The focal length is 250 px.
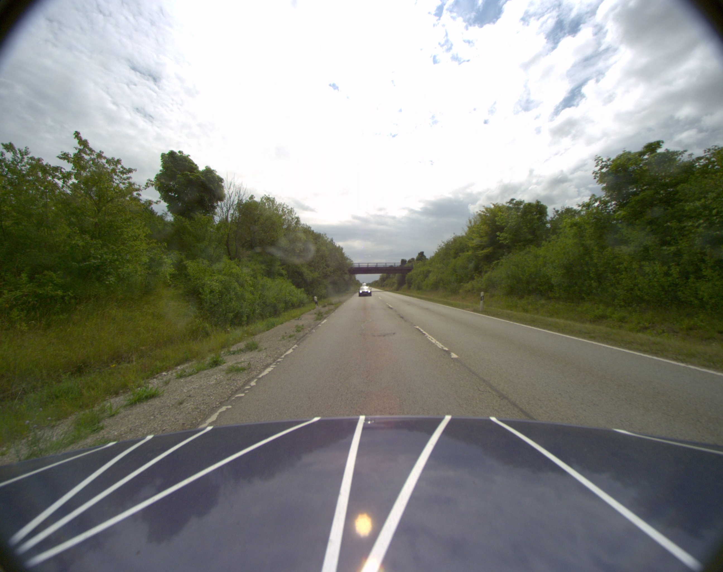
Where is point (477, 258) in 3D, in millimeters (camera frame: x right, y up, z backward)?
(13144, 3489, -29203)

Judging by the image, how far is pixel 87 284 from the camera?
747cm

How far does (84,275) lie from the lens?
256 inches

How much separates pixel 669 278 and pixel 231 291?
16.3 meters

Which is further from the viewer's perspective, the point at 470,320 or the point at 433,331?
the point at 470,320

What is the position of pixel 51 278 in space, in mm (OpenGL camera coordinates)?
(-7438, 244, -6070)

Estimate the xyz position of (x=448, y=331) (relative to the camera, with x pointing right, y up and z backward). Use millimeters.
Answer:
(3047, -1512, -9077)

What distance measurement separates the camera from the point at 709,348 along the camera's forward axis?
21.4 feet

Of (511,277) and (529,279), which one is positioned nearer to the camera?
(529,279)

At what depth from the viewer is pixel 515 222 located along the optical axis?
22166mm

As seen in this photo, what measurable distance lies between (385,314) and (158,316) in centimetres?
1033

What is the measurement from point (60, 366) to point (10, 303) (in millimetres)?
1845

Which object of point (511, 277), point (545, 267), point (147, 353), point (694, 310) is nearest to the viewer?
point (147, 353)

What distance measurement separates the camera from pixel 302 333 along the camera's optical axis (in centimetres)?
945

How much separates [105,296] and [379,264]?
62.5 metres

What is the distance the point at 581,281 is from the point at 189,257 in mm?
18989

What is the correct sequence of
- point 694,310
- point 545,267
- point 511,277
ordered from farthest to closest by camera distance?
1. point 511,277
2. point 545,267
3. point 694,310

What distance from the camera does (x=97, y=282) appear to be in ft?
25.2

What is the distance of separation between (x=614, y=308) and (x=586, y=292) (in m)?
1.30

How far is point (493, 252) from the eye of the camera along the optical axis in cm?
2561

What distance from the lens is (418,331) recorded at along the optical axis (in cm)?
905

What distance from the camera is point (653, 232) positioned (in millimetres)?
10277

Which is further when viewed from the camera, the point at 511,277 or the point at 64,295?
the point at 511,277
